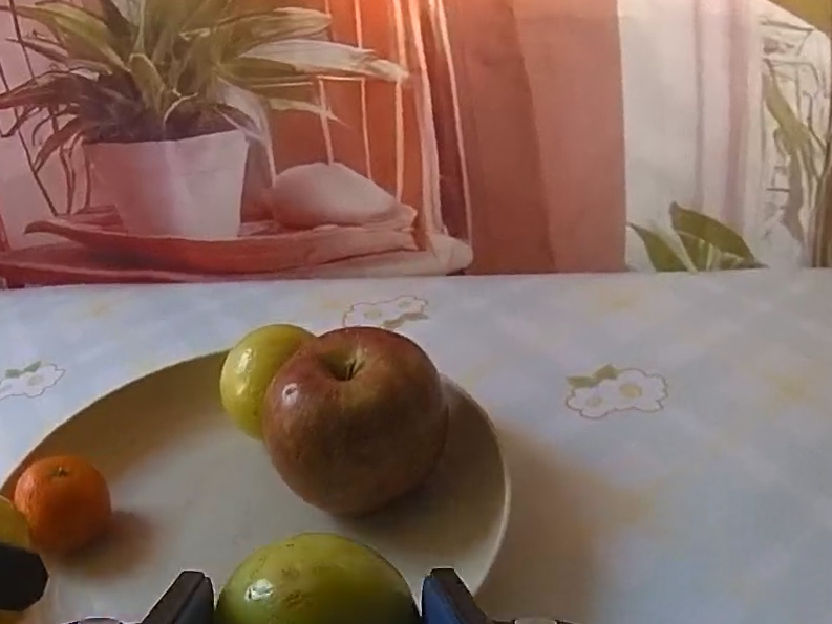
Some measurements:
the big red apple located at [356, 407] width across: 6 cm
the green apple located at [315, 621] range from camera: 13 cm
